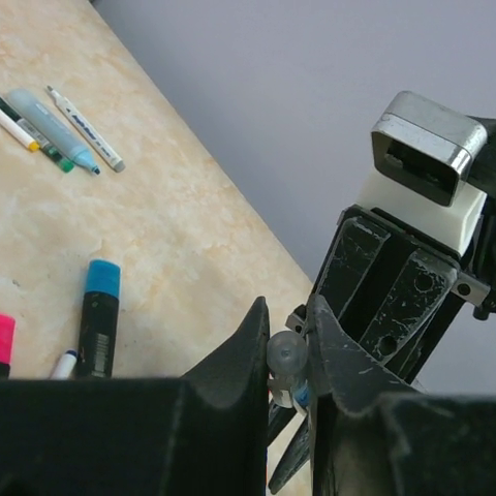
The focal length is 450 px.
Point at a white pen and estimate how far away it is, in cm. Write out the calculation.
Position in the image: (63, 103)
Endpoints: (47, 85), (122, 170)
Size in pixels = √((122 − 47)² + (170 − 85)²) = 113 px
Physical size ≈ 11.5 cm
Depth = focal length × physical size ÷ size in pixels = 450 × 11.5 ÷ 113 = 45.8 cm
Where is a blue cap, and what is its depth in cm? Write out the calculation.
Position in the image: (102, 274)
Endpoints: (87, 275), (119, 280)
Size in pixels = √((119 − 87)² + (280 − 275)²) = 32 px
Physical size ≈ 2.5 cm
Depth = focal length × physical size ÷ size in pixels = 450 × 2.5 ÷ 32 = 35.2 cm
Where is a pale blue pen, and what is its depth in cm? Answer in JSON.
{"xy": [24, 102], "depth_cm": 40.8}
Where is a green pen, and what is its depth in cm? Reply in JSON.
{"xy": [48, 149], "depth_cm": 40.4}
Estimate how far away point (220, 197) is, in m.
0.60
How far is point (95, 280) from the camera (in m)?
0.35
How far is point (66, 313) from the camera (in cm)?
32.9
